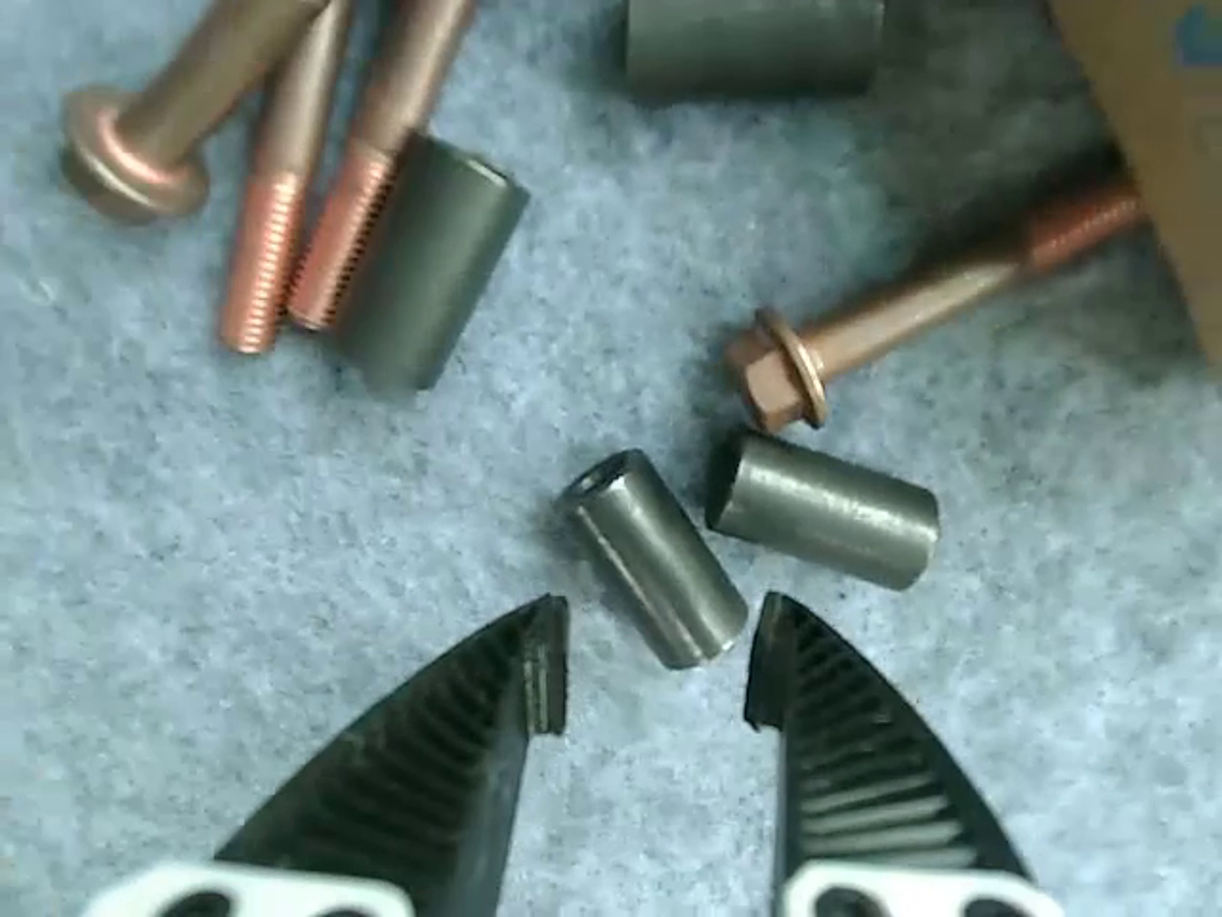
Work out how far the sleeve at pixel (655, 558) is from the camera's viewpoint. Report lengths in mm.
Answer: 138 millimetres
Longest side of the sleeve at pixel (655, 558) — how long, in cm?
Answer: 4 centimetres
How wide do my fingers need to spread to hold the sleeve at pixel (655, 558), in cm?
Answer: 2 centimetres
